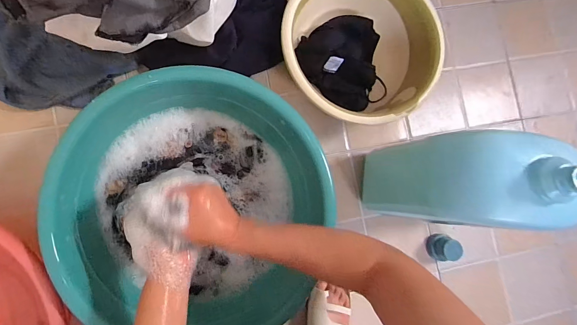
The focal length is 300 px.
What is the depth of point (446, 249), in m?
0.64
